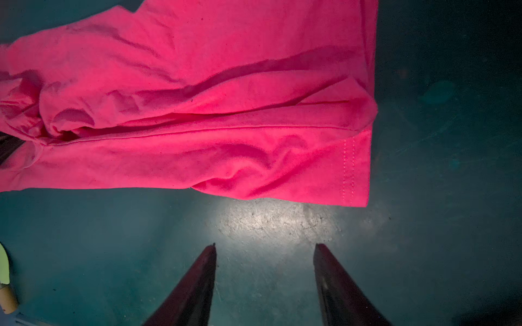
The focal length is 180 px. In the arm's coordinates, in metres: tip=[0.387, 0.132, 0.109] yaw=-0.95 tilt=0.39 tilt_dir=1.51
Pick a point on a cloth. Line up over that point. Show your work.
Cloth: pixel (218, 97)
Going straight down, the gripper lands at: (284, 194)
Error right in the image ≈ -0.064 m
Error up in the image ≈ 0.081 m
Image right, in the arm's axes = (cos(yaw), sin(yaw)) = (cos(-0.95), sin(-0.95)) = (0.582, -0.813)
Image up, in the arm's axes = (-sin(yaw), cos(yaw)) = (0.813, 0.582)
Move = error right * image right + error up * image up = -0.064 * (0.582, -0.813) + 0.081 * (0.813, 0.582) = (0.029, 0.099) m
Goal = tip + move = (0.387, 0.132) + (0.029, 0.099) = (0.416, 0.231) m
Length of the move = sqrt(0.029^2 + 0.099^2) = 0.103 m
Lined up already (within 0.02 m)? 0.103 >= 0.02, so no
